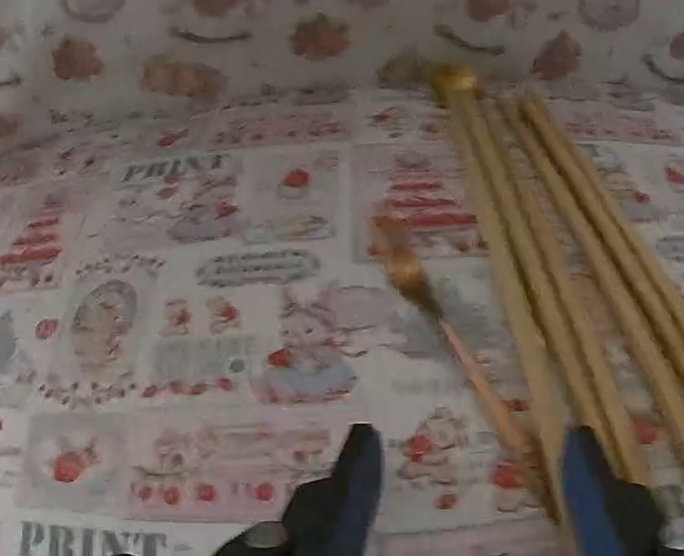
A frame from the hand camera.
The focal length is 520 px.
The gold fork at [437, 314] or the gold-headed utensil at [458, 80], which one's closer? Answer in a sentence.
=> Of the gold-headed utensil at [458, 80] and the gold fork at [437, 314], nearest the camera position is the gold fork.
Tell me how far into the scene the point at [461, 3] sits, measured from the camera. Answer in a sentence.
=> Relative to the camera, the point at [461, 3] sits at a depth of 226 mm.
Does the point at [200, 232] fall at a range of less than 80 mm from the camera? Write 1 for yes and 0 for no.
=> 0
